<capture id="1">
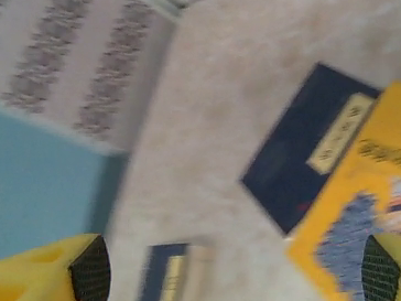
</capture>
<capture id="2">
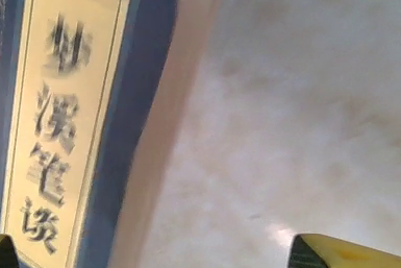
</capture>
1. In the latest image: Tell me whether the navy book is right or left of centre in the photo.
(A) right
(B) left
(B)
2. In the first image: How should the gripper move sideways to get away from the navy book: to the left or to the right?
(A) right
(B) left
(B)
